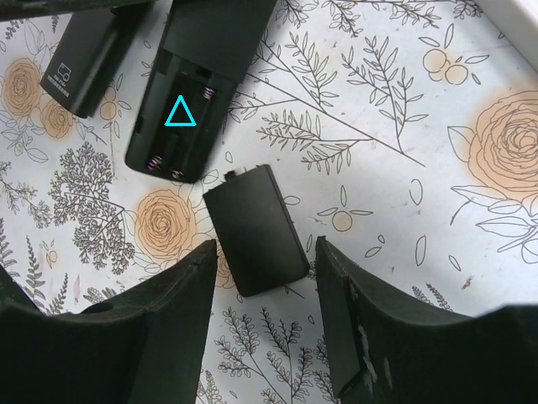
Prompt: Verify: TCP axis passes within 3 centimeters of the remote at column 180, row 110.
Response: No.

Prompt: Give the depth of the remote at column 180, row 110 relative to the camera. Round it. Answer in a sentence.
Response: The distance between the camera and the remote at column 180, row 110 comes out to 15 centimeters.

